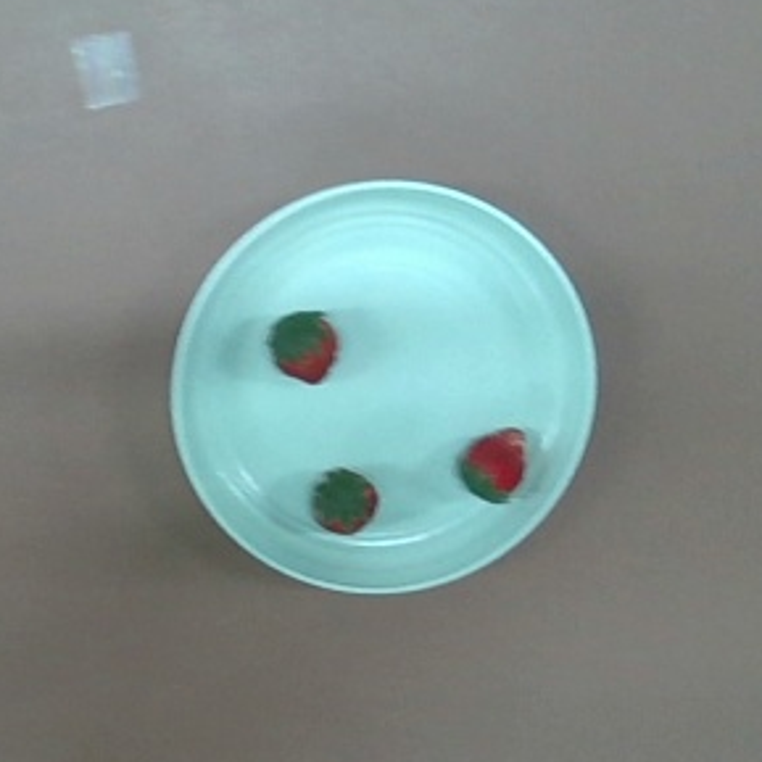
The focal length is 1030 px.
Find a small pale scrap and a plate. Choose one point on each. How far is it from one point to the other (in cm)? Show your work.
Small pale scrap: at (106, 59), depth ~ 45.1 cm
Plate: at (457, 315), depth ~ 48.3 cm
Gap in the image plane ~ 19.5 cm
Depth gap = 48.3 - 45.1 = 3.2 cm
Total distance = sqrt(gap in the image plane**2 + depth gap**2) = sqrt(19.5**2 + 3.2**2) = 19.8 cm
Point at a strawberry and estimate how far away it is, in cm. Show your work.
Position in the image: (304, 341)
Edges: (304, 312), (304, 381)
Apparent size = 381 - 312 = 69 px
True size ~ 3.1 cm
Distance from the camera = focal length * true size / apparent size = 1030 * 3.1 / 69 = 46.3 cm
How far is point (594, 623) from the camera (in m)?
0.539
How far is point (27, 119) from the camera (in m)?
0.459
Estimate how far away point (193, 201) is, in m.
0.471
